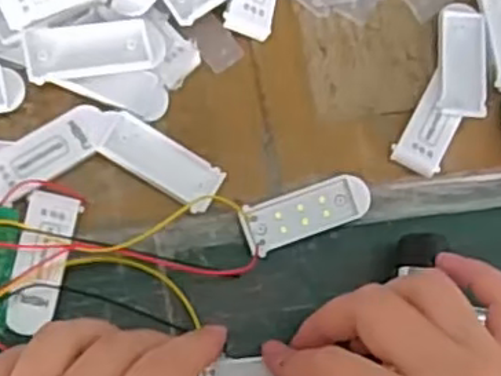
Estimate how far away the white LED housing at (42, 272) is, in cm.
31.8
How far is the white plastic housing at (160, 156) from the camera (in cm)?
33.1
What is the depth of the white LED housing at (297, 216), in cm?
34.0
